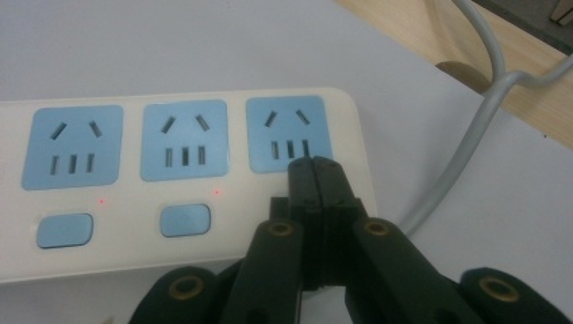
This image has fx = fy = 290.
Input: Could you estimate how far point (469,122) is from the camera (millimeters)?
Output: Roughly 169 mm from the viewpoint.
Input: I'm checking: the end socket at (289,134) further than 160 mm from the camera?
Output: no
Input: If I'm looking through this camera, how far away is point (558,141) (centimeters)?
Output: It's 19.6 cm away.
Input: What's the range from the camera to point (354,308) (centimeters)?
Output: Point (354,308) sits about 7.2 cm away.
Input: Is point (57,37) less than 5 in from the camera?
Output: no
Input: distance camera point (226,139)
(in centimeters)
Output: It's 12.1 cm away.
